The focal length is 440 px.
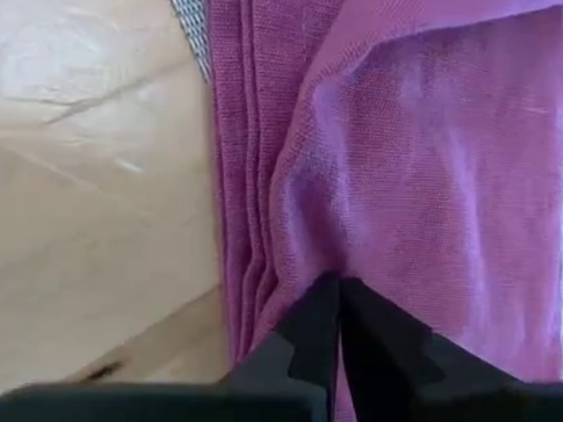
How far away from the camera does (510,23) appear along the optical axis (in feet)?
0.416

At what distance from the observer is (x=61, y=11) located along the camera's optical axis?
0.082 meters

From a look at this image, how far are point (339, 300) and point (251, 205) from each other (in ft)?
0.090

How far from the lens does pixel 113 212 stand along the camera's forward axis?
87 millimetres

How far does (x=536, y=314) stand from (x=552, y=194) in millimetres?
40

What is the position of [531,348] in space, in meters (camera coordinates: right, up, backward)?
(0.083, -0.046, -0.141)

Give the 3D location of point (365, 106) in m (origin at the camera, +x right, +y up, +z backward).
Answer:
(0.021, 0.026, -0.108)

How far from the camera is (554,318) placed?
0.145 m

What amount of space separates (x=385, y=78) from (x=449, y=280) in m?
0.057

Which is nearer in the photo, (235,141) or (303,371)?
(303,371)

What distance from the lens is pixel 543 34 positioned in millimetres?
133

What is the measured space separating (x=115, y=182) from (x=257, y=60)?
38mm

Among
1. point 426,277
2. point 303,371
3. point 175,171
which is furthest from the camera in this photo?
point 426,277

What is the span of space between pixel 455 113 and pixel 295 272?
66mm

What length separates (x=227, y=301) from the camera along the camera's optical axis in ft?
0.307

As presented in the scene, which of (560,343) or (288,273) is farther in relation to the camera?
(560,343)

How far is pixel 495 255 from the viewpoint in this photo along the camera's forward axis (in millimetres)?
131

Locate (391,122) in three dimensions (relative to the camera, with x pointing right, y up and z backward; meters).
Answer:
(0.028, 0.022, -0.110)

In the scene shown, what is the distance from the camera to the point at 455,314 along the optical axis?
121 mm

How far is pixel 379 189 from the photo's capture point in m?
0.109

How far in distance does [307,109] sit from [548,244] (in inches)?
3.94

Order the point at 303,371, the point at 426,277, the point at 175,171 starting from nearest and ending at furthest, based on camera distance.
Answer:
the point at 303,371 → the point at 175,171 → the point at 426,277
